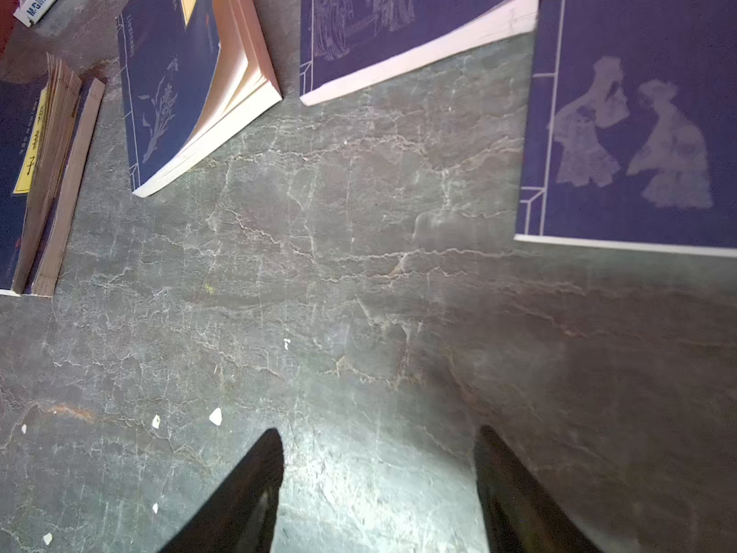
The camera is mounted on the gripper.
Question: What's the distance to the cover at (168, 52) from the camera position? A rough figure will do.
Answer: 233 mm

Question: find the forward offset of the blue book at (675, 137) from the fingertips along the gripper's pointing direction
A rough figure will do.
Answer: 63 mm

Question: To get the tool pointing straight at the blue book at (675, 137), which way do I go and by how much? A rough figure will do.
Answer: Right: 111 mm, up: 79 mm

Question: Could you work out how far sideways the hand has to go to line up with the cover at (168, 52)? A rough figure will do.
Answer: Left: 159 mm

